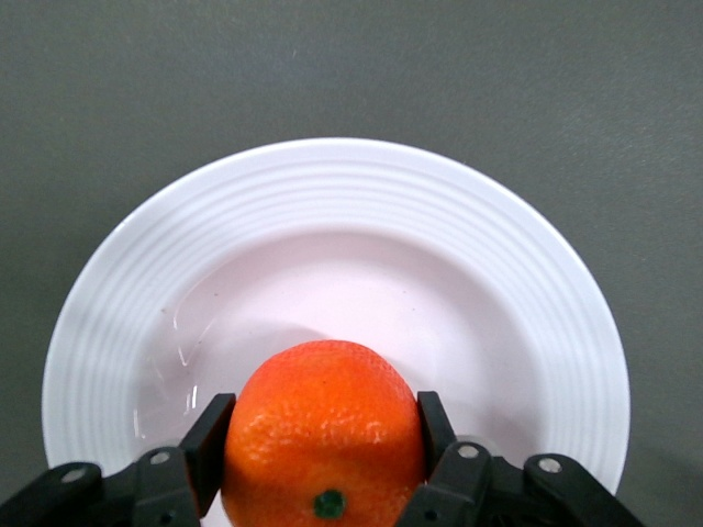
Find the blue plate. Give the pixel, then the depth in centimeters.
No blue plate in view, so I can't say.
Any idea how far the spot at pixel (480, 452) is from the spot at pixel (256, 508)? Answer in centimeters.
Best guess: 6 cm.
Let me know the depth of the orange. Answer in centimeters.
Its depth is about 12 cm.
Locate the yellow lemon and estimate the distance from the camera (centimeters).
The camera can't see the yellow lemon from here.
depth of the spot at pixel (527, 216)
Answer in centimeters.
About 15 cm.
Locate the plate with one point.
(111, 318)
